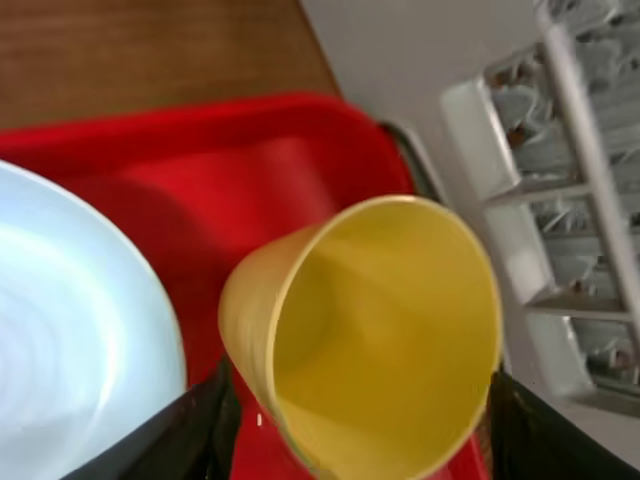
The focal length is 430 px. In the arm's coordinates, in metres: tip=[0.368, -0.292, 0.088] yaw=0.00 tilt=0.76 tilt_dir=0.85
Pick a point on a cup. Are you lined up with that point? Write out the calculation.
Cup: at (376, 334)
Going straight down, the gripper lands at: (237, 341)
Offset right in the image ~ 0.040 m
Offset up in the image ~ 0.006 m
Image right, in the arm's axes = (cos(yaw), sin(yaw)) = (cos(0.00), sin(0.00)) = (1.000, 0.000)
Image up, in the arm's axes = (-sin(yaw), cos(yaw)) = (0.000, 1.000)
Move = offset right * image right + offset up * image up = 0.040 * (1.000, 0.000) + 0.006 * (0.000, 1.000) = (0.040, 0.006) m
New position = tip + move = (0.368, -0.292) + (0.040, 0.006) = (0.408, -0.286) m
Length of the move = sqrt(0.040**2 + 0.006**2) = 0.040 m
Lined up (within 0.02 m)? 0.040 >= 0.02, so no
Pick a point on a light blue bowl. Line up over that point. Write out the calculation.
Light blue bowl: at (43, 319)
Going straight down, the gripper lands at: (237, 341)
Offset right in the image ~ -0.065 m
Offset up in the image ~ 0.011 m
Image right, in the arm's axes = (cos(yaw), sin(yaw)) = (cos(0.00), sin(0.00)) = (1.000, 0.000)
Image up, in the arm's axes = (-sin(yaw), cos(yaw)) = (0.000, 1.000)
Move = offset right * image right + offset up * image up = -0.065 * (1.000, 0.000) + 0.011 * (0.000, 1.000) = (-0.065, 0.011) m
New position = tip + move = (0.368, -0.292) + (-0.065, 0.011) = (0.303, -0.281) m
Length of the move = sqrt((-0.065)**2 + 0.011**2) = 0.066 m
Lined up already (within 0.02 m)? 0.066 >= 0.02, so no
